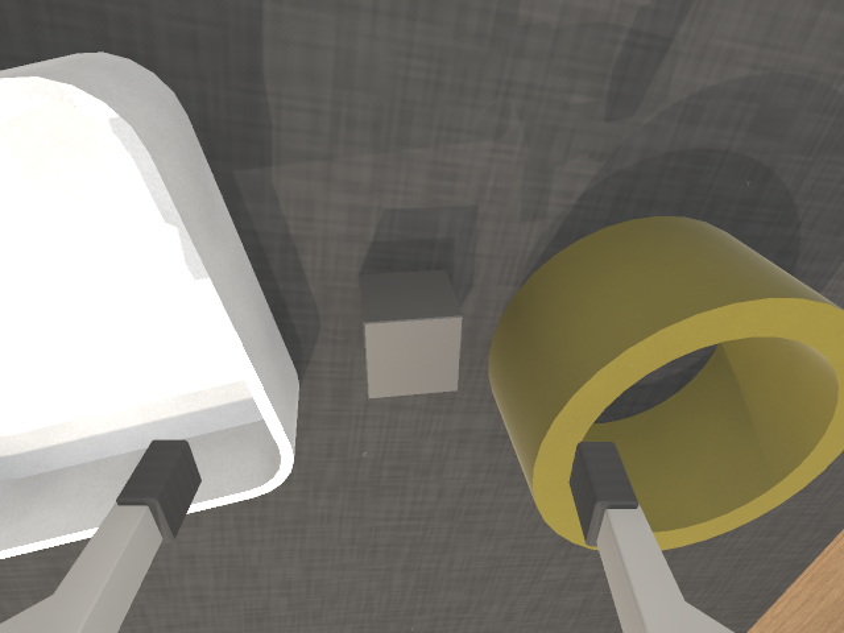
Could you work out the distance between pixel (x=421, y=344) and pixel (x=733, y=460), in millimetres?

117 millimeters

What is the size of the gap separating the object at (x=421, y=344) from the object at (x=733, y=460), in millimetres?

17 millimeters

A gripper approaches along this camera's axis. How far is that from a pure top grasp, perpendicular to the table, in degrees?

34°

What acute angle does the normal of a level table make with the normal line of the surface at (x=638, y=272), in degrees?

90°

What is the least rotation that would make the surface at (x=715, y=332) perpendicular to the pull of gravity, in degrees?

0°

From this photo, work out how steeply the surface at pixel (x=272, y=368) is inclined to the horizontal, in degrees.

90°

